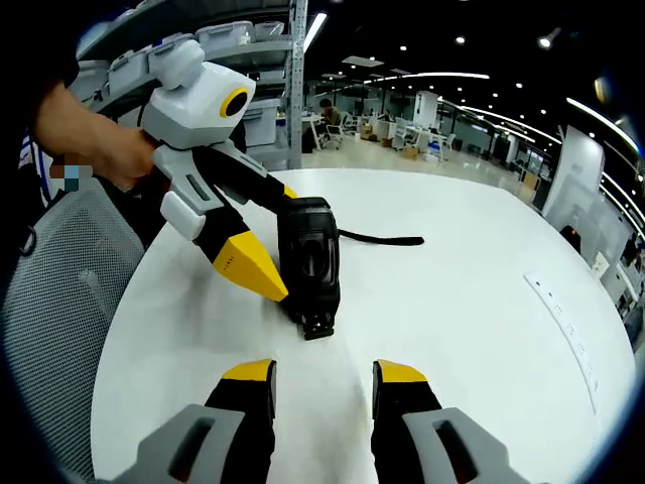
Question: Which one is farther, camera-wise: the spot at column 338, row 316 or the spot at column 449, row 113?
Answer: The spot at column 449, row 113.

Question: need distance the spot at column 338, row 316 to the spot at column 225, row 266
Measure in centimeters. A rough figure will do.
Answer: 11 cm.

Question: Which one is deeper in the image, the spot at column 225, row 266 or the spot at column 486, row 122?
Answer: The spot at column 486, row 122.

